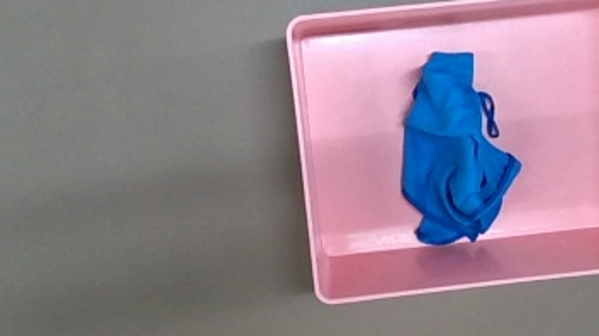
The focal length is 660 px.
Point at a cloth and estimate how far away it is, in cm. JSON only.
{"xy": [455, 173], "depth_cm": 59.5}
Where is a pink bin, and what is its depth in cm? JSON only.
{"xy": [579, 67], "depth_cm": 63.0}
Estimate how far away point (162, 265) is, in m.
0.65
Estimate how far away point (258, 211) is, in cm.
64.3
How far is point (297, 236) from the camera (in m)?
0.65
